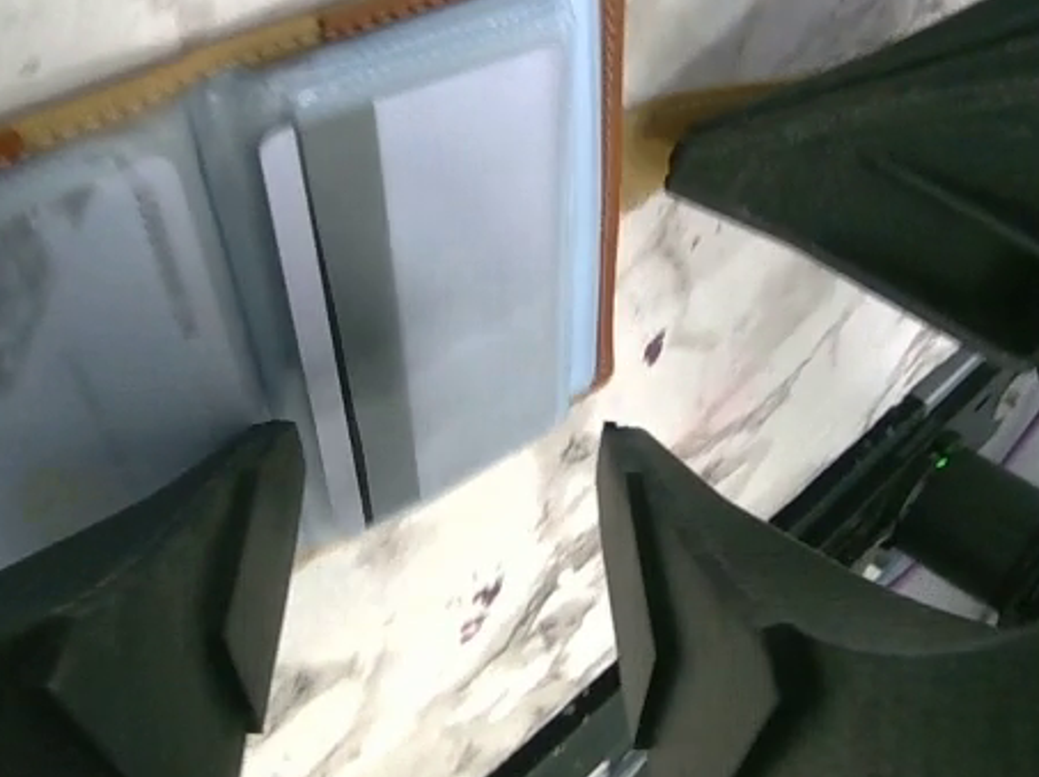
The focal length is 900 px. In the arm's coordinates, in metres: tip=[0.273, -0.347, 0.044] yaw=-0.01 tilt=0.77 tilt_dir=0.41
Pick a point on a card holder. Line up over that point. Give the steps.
Card holder: at (331, 223)
Spot straight below the gripper: (384, 395)
Gap right in the image ≈ -0.007 m
Gap up in the image ≈ 0.037 m
Image right, in the arm's axes = (cos(yaw), sin(yaw)) = (cos(-0.01), sin(-0.01)) = (1.000, -0.010)
Image up, in the arm's axes = (-sin(yaw), cos(yaw)) = (0.010, 1.000)
Move = gap right · image right + gap up · image up = -0.007 · (1.000, -0.010) + 0.037 · (0.010, 1.000) = (-0.007, 0.037) m
New position = tip + move = (0.273, -0.347) + (-0.007, 0.037) = (0.266, -0.310) m
Distance to move = √((-0.007)² + 0.037²) = 0.038 m
Lined up before the move (within 0.02 m)? 0.038 ≥ 0.02, so no
